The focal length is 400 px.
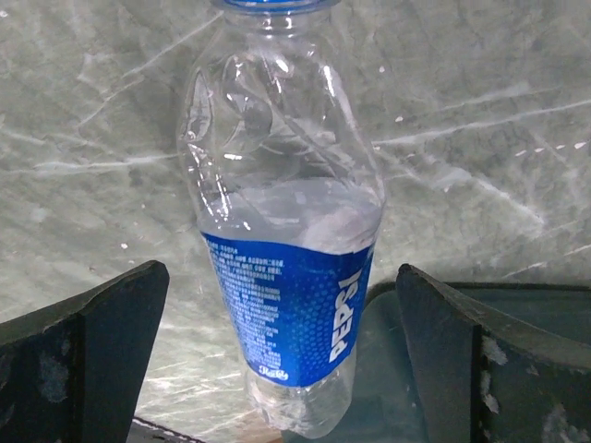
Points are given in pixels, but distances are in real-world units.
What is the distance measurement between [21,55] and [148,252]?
3.60 inches

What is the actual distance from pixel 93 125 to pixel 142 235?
5.5 centimetres

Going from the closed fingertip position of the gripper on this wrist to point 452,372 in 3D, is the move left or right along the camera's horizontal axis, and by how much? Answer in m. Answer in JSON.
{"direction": "right", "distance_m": 0.044}

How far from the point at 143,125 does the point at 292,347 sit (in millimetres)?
99

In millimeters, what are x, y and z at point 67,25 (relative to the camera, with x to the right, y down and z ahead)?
(-62, -53, 108)

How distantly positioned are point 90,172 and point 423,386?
0.133m

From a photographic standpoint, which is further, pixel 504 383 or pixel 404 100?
pixel 404 100

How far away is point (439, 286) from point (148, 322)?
93 mm

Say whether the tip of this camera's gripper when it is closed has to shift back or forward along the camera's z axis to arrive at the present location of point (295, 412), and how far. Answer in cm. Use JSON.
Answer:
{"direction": "forward", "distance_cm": 3.9}

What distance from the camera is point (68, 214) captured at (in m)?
0.155

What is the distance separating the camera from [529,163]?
0.604ft

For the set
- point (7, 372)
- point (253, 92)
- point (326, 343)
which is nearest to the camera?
point (7, 372)

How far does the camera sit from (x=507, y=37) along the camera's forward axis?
135 millimetres

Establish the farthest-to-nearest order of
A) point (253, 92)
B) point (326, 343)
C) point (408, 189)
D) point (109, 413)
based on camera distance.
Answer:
point (408, 189) → point (326, 343) → point (253, 92) → point (109, 413)

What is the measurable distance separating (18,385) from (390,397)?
17.1cm

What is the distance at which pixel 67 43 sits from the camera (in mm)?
111

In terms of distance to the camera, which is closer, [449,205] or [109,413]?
[109,413]

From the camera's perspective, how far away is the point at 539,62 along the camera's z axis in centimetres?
14.5

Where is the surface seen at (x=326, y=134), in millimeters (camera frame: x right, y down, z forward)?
(12, -33, 150)

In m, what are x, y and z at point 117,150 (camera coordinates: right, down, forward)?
(-0.062, -0.025, 0.139)

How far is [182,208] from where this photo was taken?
0.163 metres

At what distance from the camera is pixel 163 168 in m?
0.147

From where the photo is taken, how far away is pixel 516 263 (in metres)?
0.248

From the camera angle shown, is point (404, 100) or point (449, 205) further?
point (449, 205)

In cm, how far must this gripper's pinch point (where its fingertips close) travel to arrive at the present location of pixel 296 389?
6.3

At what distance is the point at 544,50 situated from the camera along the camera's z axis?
14.1cm

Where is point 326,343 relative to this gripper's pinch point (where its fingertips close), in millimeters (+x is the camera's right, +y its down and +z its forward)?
(18, 31, 11)
